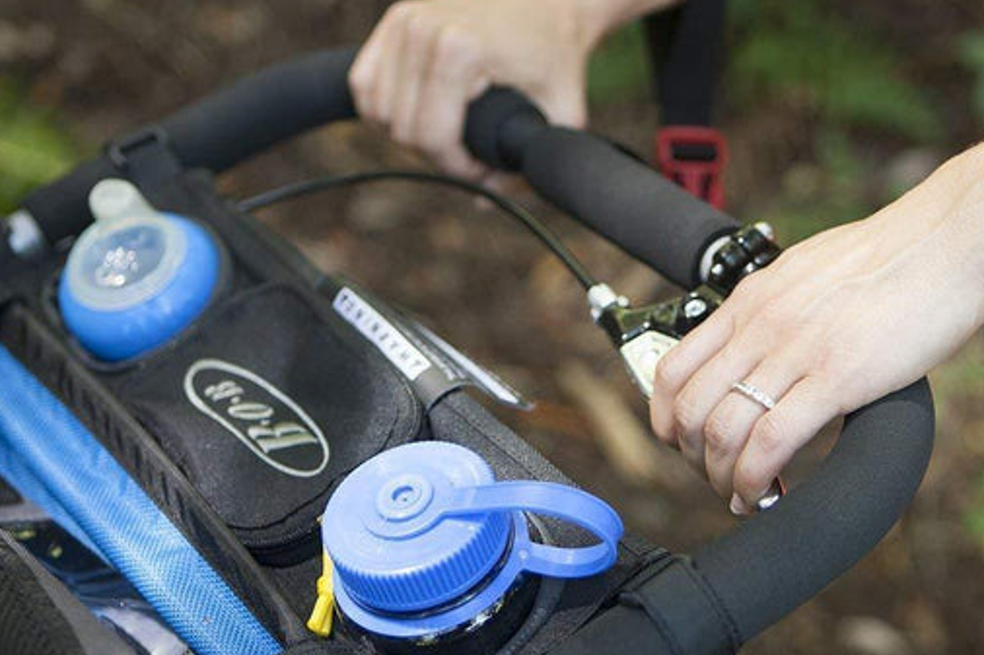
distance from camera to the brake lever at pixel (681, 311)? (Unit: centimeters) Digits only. 77.1
